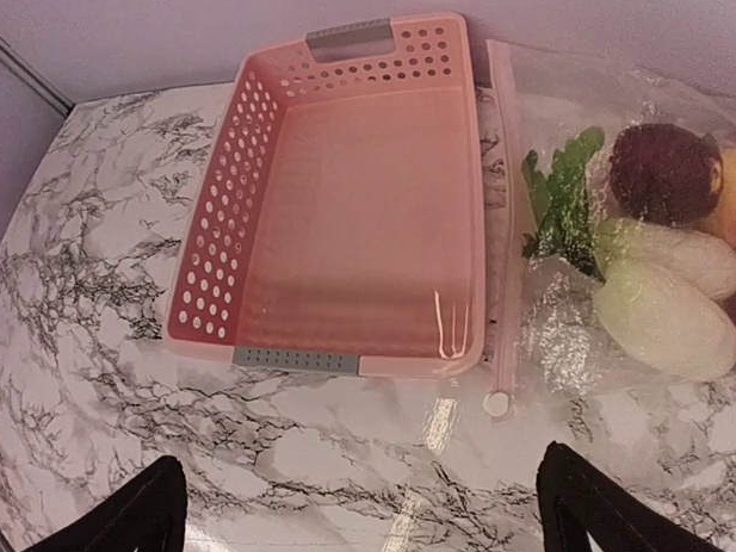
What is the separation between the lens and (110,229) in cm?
44.1

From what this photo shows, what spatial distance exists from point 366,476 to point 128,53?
2.063 ft

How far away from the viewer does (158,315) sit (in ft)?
1.214

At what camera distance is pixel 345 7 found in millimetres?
341

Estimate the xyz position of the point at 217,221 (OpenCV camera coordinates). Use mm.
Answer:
(-120, -44, 313)

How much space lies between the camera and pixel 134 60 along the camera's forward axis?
0.492 metres

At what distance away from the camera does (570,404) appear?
0.822 ft

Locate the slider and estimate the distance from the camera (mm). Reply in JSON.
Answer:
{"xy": [496, 404], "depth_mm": 244}

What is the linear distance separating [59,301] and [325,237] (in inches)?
14.89

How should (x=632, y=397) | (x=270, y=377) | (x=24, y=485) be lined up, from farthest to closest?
(x=24, y=485) > (x=270, y=377) > (x=632, y=397)

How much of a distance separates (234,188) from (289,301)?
10.7cm

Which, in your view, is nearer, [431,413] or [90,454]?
[431,413]

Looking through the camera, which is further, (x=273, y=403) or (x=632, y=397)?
(x=273, y=403)

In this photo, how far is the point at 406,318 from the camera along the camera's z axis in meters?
0.302

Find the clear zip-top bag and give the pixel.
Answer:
(580,351)

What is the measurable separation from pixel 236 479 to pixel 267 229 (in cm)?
21.9

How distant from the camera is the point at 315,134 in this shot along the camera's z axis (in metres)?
0.391

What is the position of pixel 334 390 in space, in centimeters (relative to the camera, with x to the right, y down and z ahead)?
(-2.5, 8.6, 30.0)

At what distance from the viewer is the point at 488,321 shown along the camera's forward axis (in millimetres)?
280
